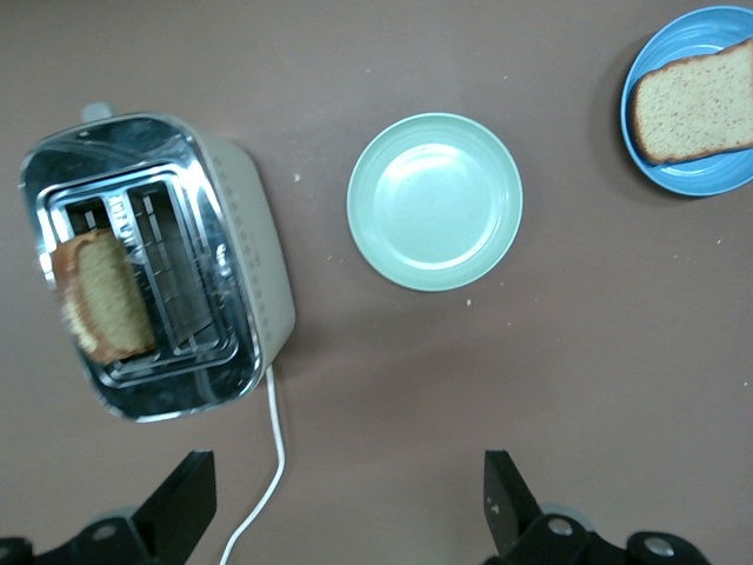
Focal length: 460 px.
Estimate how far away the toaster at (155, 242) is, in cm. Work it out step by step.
True size ≈ 24.6 cm
Edges: (115, 115), (208, 408)
Size in pixels = √((208 − 115)² + (408 − 115)²) = 307 px
Depth = focal length × true size ÷ size in pixels = 460 × 24.6 ÷ 307 = 36.9 cm
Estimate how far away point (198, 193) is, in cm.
35.8
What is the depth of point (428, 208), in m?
0.534
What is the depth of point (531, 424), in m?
0.590
